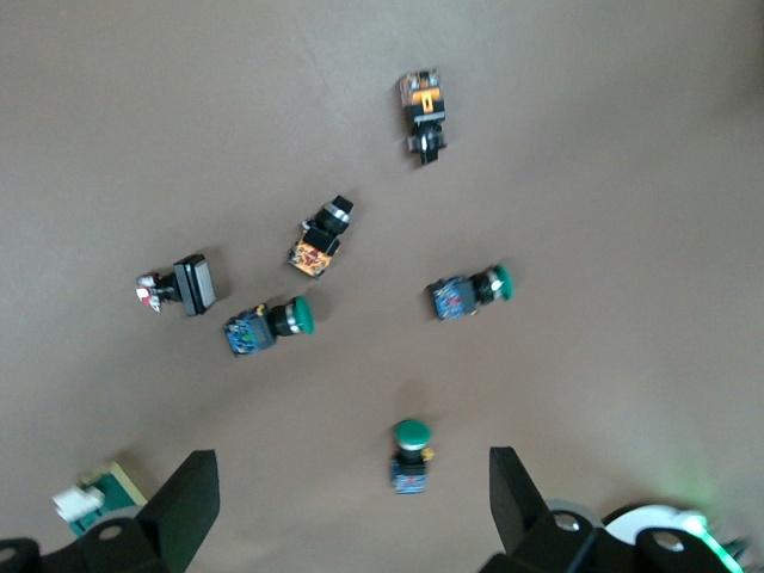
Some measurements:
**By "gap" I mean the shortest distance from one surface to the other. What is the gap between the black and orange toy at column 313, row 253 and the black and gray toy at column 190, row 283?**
0.071 meters

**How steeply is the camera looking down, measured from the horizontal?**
72 deg

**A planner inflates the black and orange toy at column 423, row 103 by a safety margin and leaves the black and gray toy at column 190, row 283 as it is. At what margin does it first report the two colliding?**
0.208 meters

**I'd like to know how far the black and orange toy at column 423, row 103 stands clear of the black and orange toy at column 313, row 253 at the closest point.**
0.071 meters

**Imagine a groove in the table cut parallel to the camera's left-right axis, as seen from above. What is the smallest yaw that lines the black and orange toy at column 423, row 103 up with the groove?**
80 deg

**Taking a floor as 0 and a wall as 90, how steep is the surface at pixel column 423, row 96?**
4 deg

